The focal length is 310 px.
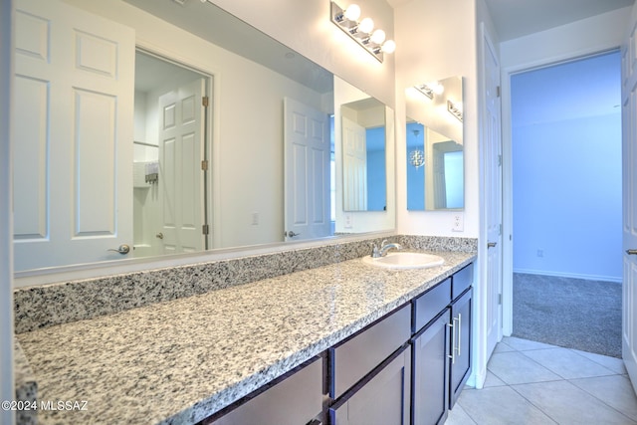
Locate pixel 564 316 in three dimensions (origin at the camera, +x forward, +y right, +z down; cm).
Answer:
(299, 241, 101)

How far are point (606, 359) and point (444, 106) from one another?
82.4 inches

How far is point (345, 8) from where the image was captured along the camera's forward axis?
1.70m

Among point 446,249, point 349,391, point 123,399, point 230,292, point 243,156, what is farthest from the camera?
point 446,249

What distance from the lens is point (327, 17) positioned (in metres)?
1.60

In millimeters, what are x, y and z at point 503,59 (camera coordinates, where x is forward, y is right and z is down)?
(2578, 1558, -1293)

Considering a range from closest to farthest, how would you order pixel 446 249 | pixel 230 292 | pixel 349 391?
1. pixel 349 391
2. pixel 230 292
3. pixel 446 249

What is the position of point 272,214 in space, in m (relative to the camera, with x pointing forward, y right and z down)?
(1.31, -0.20, 0.01)

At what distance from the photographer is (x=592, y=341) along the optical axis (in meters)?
2.41

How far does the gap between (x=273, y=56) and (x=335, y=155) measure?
0.62m

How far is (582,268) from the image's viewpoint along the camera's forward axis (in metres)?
4.51

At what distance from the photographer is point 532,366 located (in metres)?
2.07

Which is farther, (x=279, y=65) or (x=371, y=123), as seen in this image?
(x=371, y=123)

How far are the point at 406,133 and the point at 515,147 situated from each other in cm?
383

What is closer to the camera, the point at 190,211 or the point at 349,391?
the point at 349,391

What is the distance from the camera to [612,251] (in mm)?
4293

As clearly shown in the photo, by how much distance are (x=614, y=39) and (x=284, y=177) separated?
261cm

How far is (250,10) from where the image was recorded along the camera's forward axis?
1.18 metres

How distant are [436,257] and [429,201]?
0.51 metres

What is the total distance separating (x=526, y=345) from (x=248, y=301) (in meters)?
2.47

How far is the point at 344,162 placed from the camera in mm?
1820

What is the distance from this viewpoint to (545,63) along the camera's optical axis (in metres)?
2.40
